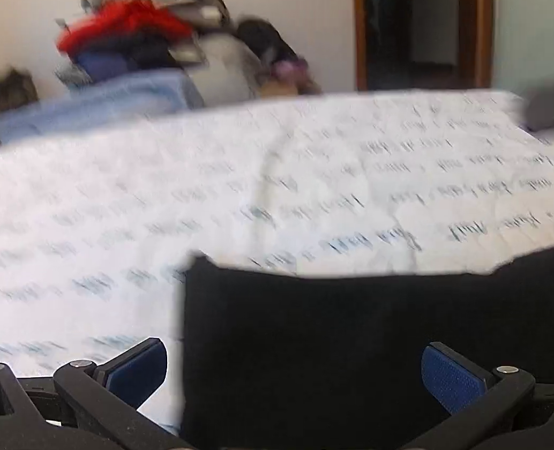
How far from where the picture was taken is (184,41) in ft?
6.21

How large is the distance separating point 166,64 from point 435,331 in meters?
1.88

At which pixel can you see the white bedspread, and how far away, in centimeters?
(143, 221), 36.6 centimeters

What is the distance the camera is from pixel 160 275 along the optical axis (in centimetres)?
29.3

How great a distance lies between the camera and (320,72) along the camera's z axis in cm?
243.7

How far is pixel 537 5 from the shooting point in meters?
0.96

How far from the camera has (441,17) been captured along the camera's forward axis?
332.4cm

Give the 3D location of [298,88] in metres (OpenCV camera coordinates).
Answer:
(0.118, -0.790, 2.236)

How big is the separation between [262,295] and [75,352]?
0.432 ft

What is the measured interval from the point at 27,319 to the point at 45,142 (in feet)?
1.85

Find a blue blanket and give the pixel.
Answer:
[90,109]

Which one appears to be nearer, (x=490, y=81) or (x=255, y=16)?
(x=490, y=81)

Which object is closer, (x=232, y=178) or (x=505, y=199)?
(x=505, y=199)

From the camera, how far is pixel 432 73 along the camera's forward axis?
357.0 centimetres

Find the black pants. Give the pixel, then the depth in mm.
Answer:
(390, 335), 193 mm

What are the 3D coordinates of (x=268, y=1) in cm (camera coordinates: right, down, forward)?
(-6.7, -137.7, 220.8)

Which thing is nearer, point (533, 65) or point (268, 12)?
point (533, 65)

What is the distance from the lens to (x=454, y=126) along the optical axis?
1.698 feet

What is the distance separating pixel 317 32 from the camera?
2.31 m

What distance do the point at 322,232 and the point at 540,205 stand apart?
0.21 meters
